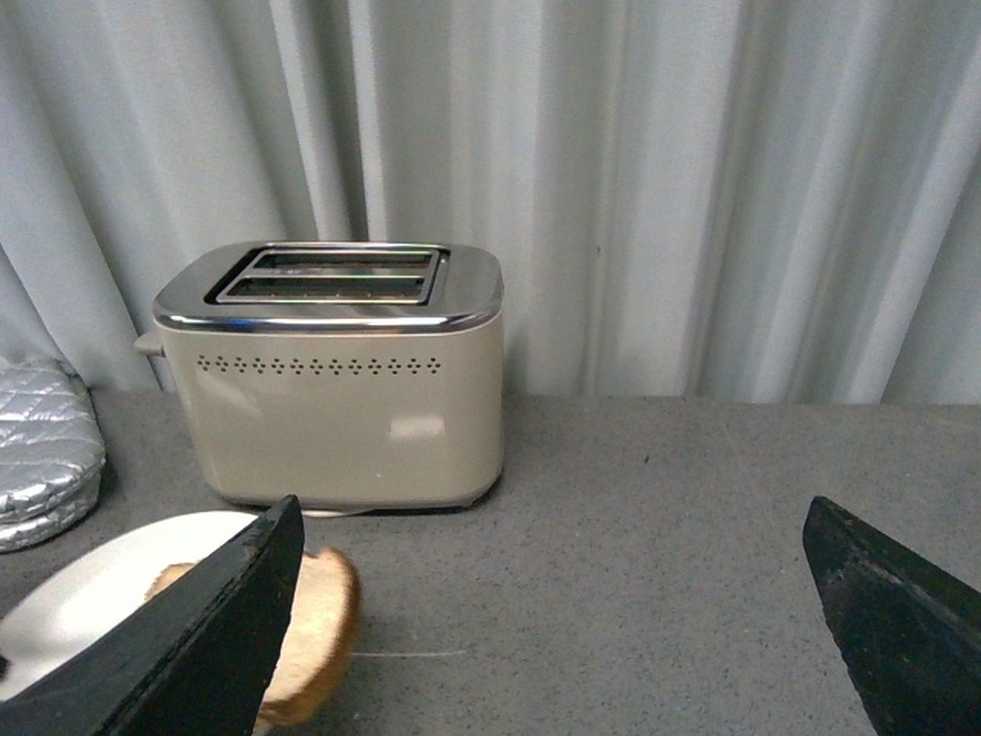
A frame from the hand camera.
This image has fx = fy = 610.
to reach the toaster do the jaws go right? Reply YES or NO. NO.
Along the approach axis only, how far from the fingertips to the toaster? 289 mm.
